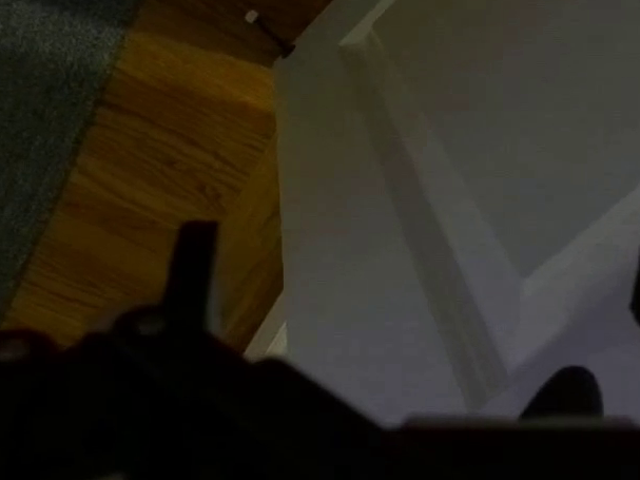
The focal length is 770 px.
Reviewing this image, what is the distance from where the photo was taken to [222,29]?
107.0 cm

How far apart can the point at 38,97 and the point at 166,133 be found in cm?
18.9

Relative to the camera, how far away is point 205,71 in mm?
1097

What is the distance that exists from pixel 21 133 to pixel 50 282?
25.6 centimetres

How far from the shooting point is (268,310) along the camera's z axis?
4.255 ft

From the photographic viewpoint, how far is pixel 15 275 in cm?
122.4

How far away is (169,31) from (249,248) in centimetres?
36.7

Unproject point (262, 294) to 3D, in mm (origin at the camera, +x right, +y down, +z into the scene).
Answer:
(-96, 90, 1281)

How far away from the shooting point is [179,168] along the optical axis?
1.165m

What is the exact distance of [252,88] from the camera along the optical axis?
43.92 inches

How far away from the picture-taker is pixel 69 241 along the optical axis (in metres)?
1.206

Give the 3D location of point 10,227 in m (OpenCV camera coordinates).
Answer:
(-0.481, -0.020, 1.182)

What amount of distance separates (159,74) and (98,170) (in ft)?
0.591

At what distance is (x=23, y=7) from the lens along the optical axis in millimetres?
1028

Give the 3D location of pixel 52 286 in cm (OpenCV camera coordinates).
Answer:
(-43.4, 7.5, 124.2)

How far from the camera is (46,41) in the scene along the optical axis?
105.4 cm
